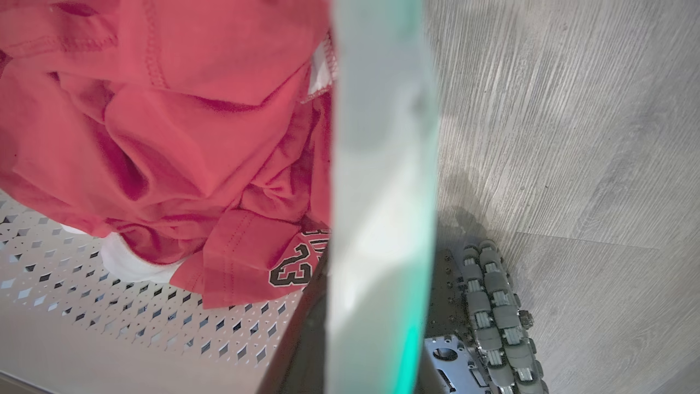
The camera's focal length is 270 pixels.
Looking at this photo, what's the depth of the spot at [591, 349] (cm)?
around 43.6 centimetres

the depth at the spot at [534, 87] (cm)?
around 28.6 centimetres

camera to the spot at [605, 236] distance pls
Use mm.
around 339 millimetres

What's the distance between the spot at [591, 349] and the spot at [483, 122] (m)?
around 0.451 metres

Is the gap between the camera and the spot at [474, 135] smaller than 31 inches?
yes

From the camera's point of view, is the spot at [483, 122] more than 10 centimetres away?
yes

